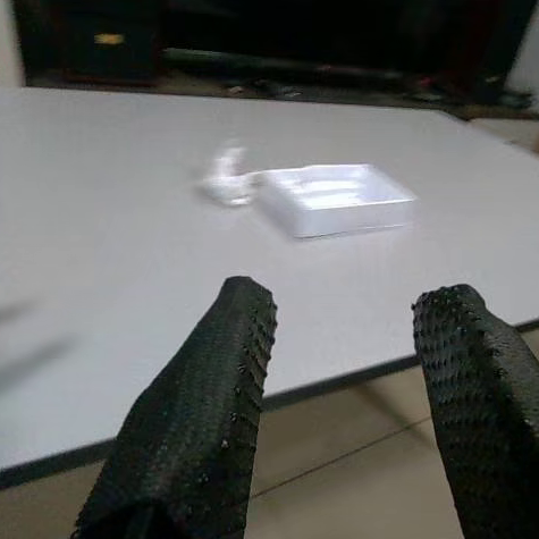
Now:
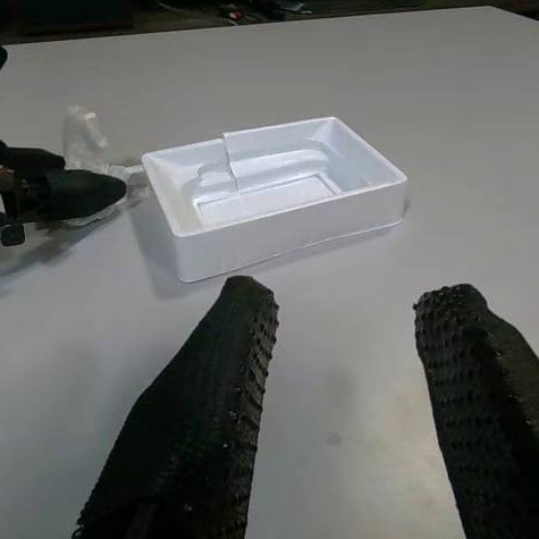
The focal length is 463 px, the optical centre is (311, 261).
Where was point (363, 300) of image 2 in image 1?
[399, 252]
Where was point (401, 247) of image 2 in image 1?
[412, 234]
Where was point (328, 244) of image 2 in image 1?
[373, 229]
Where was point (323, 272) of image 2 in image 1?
[375, 240]
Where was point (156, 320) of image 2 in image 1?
[297, 249]
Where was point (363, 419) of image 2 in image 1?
hidden
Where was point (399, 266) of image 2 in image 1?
[413, 241]
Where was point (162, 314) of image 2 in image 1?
[299, 248]
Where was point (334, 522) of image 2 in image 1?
hidden
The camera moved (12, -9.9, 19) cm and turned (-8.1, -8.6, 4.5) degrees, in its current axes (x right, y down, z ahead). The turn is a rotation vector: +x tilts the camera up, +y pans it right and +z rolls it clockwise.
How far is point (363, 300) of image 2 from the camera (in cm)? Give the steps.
In image 1: (399, 252)
Lens distortion: small
Corrected for the turn = (399, 252) rotated by (8.1, 8.6, -4.5) degrees = (472, 174)
Parallax in y = 174 − 300 = -126 px
Pixels from centre = 174 − 261 = -87 px
Depth = (focal length × move down − pixels from centre × move ahead) / parallax = (463 × (-9.9) − (-87) × 19) / (-126) = (-4583.7 − (-1653)) / (-126) = -2930.7 / (-126) = 23.3 cm
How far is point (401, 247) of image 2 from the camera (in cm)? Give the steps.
In image 1: (412, 234)
Lens distortion: small
Corrected for the turn = (412, 234) rotated by (8.1, 8.6, -4.5) degrees = (485, 153)
Parallax in y = 153 − 247 = -94 px
Pixels from centre = 153 − 261 = -108 px
Depth = (focal length × move down − pixels from centre × move ahead) / parallax = (463 × (-9.9) − (-108) × 19) / (-94) = (-4583.7 − (-2052)) / (-94) = -2531.7 / (-94) = 26.9 cm
